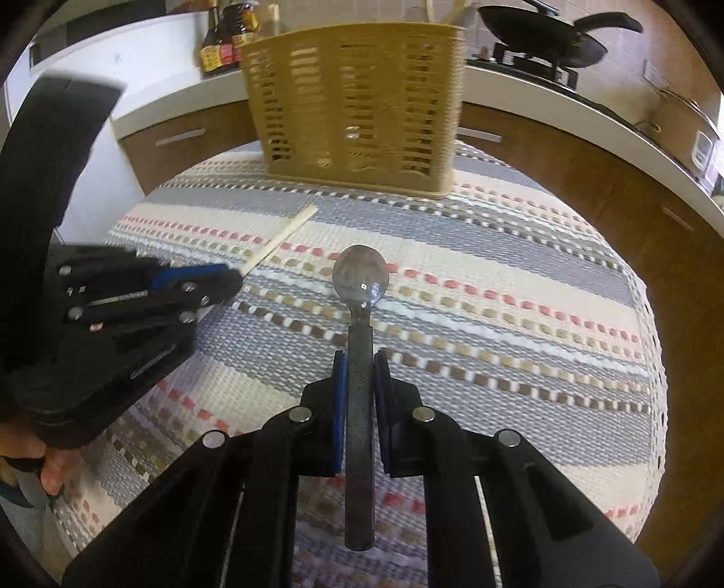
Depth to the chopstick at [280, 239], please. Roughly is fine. about 0.20 m
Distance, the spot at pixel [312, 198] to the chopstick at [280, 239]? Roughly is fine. about 0.06 m
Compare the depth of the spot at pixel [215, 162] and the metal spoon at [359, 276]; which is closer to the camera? the metal spoon at [359, 276]
